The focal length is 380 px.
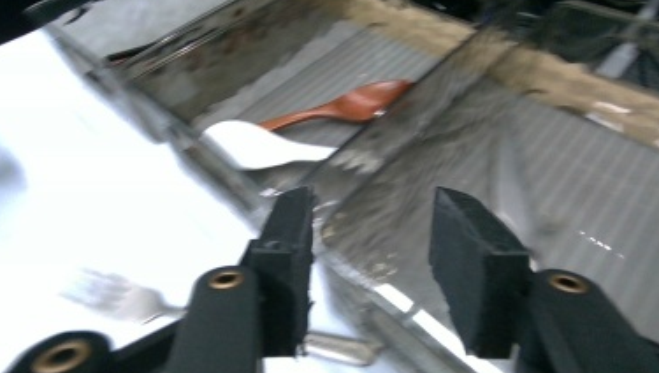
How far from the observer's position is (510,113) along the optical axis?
0.300 metres

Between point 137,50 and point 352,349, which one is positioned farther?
point 137,50

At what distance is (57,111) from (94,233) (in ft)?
0.555

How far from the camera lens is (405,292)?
22.3 cm

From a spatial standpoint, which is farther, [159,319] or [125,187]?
[125,187]

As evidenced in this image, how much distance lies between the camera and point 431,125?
0.204 meters

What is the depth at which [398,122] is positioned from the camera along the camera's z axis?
0.733 feet

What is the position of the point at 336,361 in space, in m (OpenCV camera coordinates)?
(0.004, 0.093, 0.202)

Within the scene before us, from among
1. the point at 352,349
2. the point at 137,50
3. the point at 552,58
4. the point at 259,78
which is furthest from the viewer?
the point at 137,50

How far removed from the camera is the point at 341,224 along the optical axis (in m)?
0.186

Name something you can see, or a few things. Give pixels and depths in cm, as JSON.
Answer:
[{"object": "white spoon", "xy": [253, 145], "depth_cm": 28.7}, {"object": "fork", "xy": [113, 294], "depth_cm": 24.1}, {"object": "red-brown spoon", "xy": [341, 109], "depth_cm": 30.4}]

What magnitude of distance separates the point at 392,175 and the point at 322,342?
99 millimetres

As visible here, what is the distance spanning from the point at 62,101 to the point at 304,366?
35.4cm

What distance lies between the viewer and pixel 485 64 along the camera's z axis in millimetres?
273

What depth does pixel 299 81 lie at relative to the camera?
0.355 m

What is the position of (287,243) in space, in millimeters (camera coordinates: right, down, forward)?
(-8, 11, 75)

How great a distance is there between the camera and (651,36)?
0.795 ft

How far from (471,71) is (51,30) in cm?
34.2
